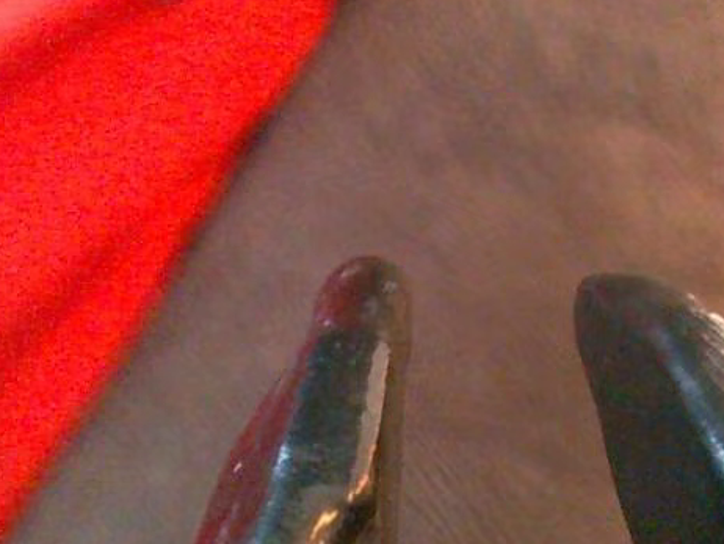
(1) Give me the depth of pixel [296, 221]. Measure in millimetres. Roughly is fine.
Solution: 219 millimetres.
(2) From where this photo was taken, how far away is pixel [71, 361]? Measure in millimetres. Roughly is fine.
Solution: 213 millimetres.
(3) Who's closer to the camera, pixel [311, 339] or pixel [610, 132]?
Solution: Pixel [311, 339].
(4) Find the depth of pixel [593, 301]. Measure in millimetres. Roughly is fine.
Solution: 93 millimetres.
(5) Estimate how far pixel [709, 433] lies from pixel [593, 301] in the physical scene. Measure in millimetres. Roughly is fine.
Solution: 35 millimetres.
(6) Is pixel [709, 433] located more distant from the camera compared to pixel [155, 325]? (yes/no)
Solution: No.
(7) If you measured straight from pixel [610, 132] to pixel [155, 325] with a ruler, what would you get? Measure in millimetres. Roughly is fine.
Solution: 168 millimetres.
(8) how far is pixel [296, 221] from pixel [311, 339] in real life
Measure in millimetres. Roughly is fine.
Solution: 148 millimetres.
